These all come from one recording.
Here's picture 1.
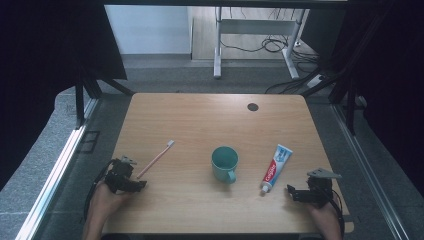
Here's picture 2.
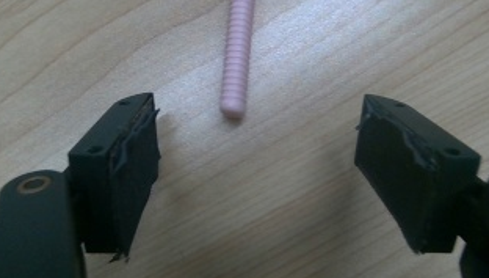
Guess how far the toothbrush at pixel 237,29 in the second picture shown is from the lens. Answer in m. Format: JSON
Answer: {"answer_m": 0.107}
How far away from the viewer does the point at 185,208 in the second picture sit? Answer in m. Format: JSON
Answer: {"answer_m": 0.111}
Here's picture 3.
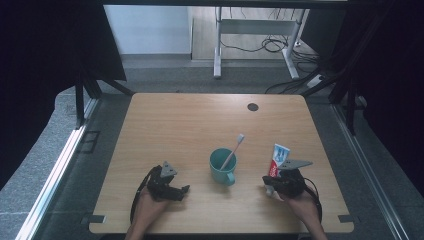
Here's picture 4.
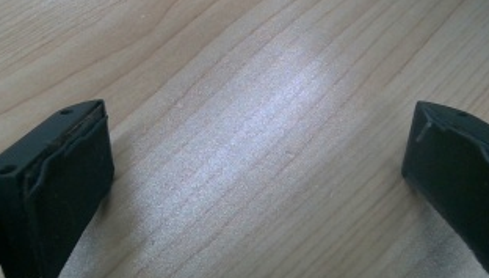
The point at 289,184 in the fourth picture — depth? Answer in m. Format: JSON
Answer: {"answer_m": 0.101}
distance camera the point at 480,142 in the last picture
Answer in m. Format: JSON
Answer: {"answer_m": 0.070}
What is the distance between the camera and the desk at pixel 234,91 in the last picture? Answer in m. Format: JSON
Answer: {"answer_m": 0.111}
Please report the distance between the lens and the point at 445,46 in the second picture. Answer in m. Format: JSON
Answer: {"answer_m": 0.120}
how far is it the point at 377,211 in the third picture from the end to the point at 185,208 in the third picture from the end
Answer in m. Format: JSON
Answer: {"answer_m": 0.063}
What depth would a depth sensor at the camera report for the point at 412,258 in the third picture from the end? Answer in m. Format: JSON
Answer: {"answer_m": 0.114}
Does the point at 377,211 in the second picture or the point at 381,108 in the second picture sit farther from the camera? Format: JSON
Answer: {"answer": "point at 377,211 in the second picture"}
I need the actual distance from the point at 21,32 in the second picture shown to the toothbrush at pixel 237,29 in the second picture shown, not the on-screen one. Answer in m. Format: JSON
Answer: {"answer_m": 0.075}
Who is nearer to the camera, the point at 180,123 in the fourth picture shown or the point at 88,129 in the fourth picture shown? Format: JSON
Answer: {"answer": "point at 88,129 in the fourth picture shown"}
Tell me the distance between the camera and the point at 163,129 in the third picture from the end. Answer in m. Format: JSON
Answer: {"answer_m": 0.113}
